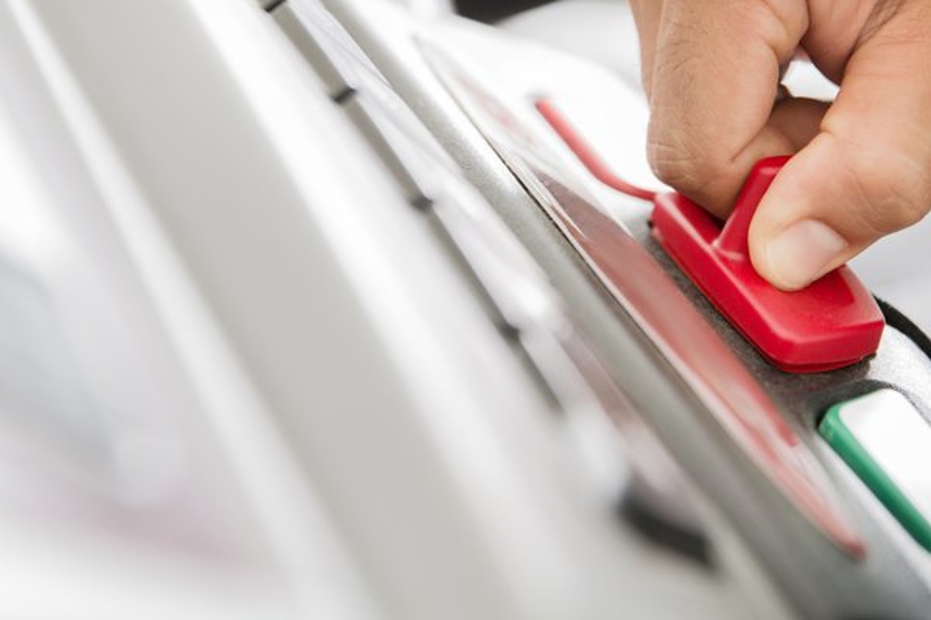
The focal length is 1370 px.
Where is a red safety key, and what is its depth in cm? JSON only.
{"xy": [737, 282], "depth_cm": 27.3}
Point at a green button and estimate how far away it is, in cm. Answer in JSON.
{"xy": [914, 474], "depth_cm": 24.2}
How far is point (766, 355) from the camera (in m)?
0.27
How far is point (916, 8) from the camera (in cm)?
31.4
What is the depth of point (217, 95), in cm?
21.4
